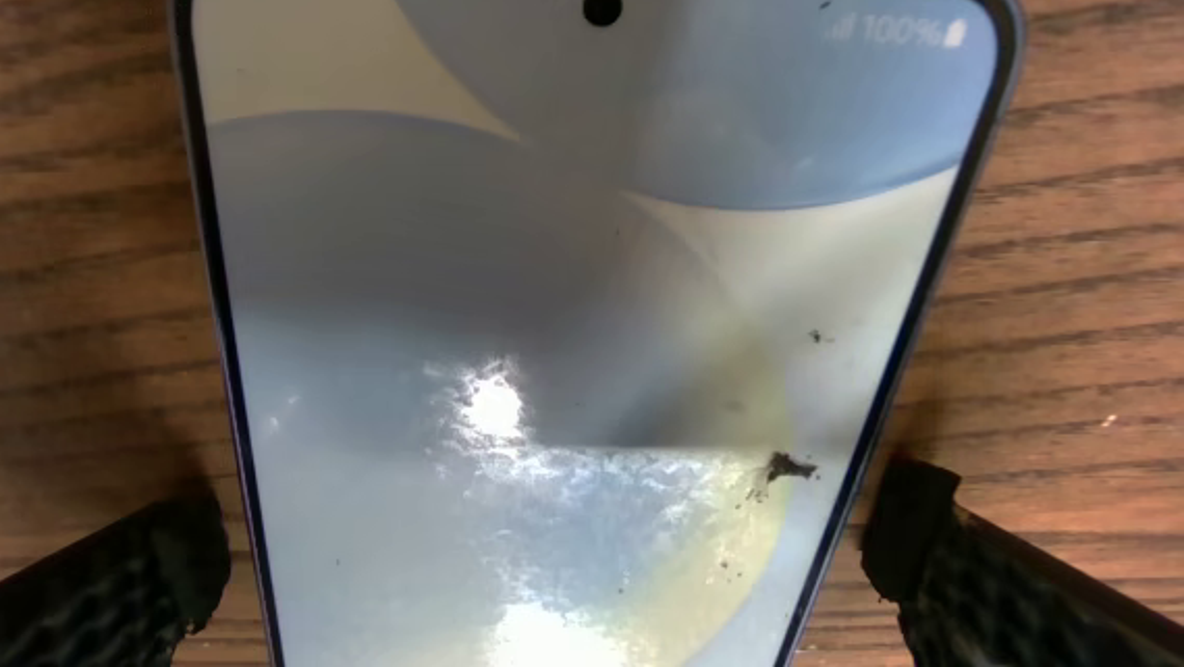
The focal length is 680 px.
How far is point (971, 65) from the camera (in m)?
0.063
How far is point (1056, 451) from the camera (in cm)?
9.2
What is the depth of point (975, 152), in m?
0.068
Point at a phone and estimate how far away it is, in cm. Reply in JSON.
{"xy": [586, 156], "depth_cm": 6.7}
